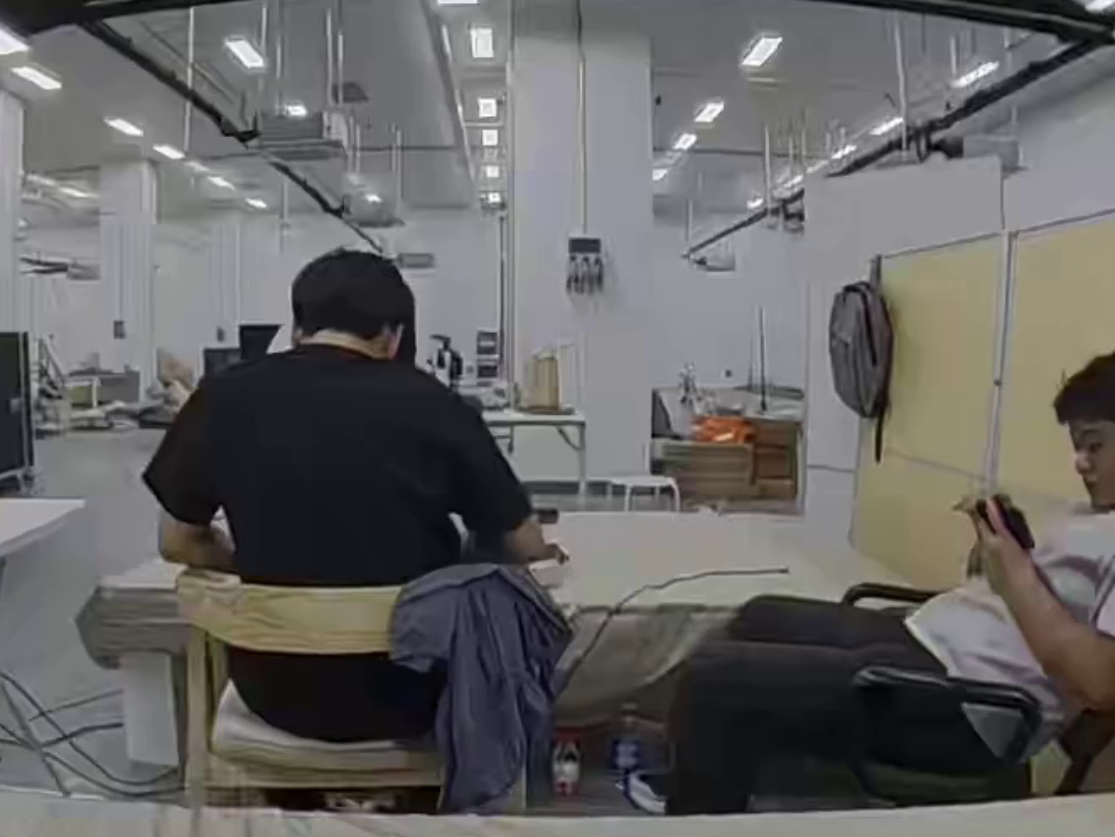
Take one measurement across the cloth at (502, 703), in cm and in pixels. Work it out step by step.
Actual span ≈ 34.0 cm
Edge pixels: (456, 565), (529, 781)
Span in the image = √((529 − 456)² + (781 − 565)²) = 228 px
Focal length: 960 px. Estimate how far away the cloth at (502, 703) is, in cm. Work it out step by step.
Depth = focal length × actual span / span in the image = 960 × 34.0 / 228 = 143.2 cm
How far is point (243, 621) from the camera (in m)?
1.330
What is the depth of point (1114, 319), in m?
1.687
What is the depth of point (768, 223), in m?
7.332
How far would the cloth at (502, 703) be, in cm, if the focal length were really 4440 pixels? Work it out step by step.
Depth = focal length × actual span / span in the image = 4440 × 34.0 / 228 = 662.1 cm
